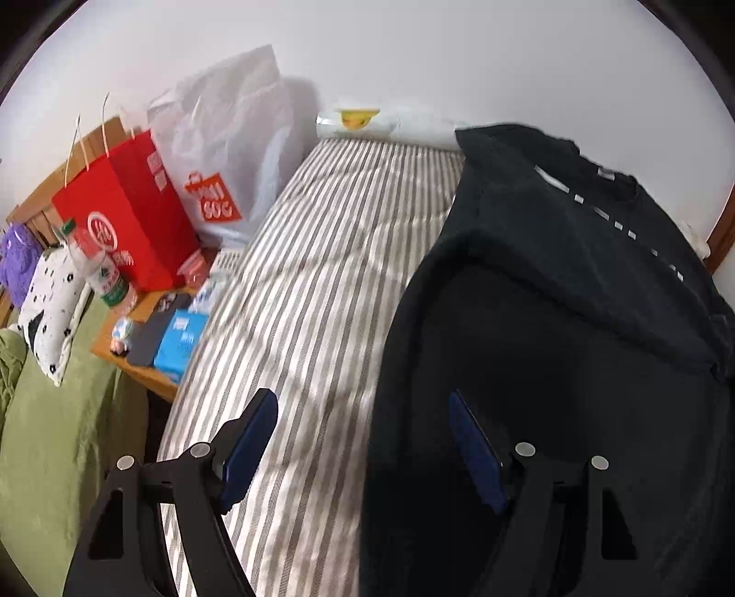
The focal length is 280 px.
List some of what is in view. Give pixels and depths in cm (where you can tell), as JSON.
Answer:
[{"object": "blue packet", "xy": [182, 338], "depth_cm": 29.8}, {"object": "wooden bedside table", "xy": [138, 372], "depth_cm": 33.3}, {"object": "bottle", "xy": [99, 267]}, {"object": "green blanket", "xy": [60, 436]}, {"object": "rolled pillow", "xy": [391, 124], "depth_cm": 31.8}, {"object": "red paper bag", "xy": [124, 211]}]

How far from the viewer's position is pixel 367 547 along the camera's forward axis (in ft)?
0.332

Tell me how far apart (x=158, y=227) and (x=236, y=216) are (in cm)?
13.6

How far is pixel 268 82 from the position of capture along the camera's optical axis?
0.265 m

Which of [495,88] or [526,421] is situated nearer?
[526,421]

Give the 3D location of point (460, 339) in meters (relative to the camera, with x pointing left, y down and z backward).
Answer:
(-0.056, 0.013, -0.162)

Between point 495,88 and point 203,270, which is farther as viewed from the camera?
point 203,270

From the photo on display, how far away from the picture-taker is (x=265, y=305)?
0.627ft

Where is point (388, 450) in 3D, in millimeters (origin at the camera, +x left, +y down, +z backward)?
(-11, 64, -127)

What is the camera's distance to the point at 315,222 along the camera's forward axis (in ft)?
0.793

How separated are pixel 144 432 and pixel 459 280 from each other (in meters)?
0.758

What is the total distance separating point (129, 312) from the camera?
1.280 ft

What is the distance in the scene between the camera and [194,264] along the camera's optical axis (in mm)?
400

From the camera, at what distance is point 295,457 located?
0.134m

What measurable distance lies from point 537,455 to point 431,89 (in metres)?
0.447

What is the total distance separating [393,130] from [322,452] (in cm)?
37.8

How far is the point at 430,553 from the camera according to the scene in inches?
3.88

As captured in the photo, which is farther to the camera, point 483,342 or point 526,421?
point 483,342
